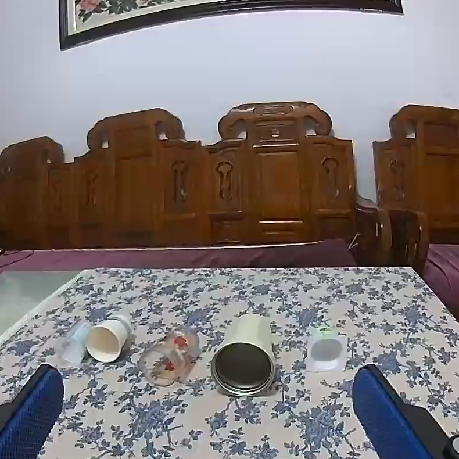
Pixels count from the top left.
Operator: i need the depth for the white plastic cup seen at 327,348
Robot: Estimated at 52.6 centimeters.
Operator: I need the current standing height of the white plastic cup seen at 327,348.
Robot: It's 5.7 centimeters tall.
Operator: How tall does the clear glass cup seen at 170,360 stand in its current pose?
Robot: Its top is 5.9 centimeters up.
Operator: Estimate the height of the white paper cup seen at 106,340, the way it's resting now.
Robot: Its top is 6.4 centimeters up.
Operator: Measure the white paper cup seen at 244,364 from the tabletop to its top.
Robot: I'd say 8.9 centimeters.
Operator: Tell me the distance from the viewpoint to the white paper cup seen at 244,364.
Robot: Maybe 50.3 centimeters.
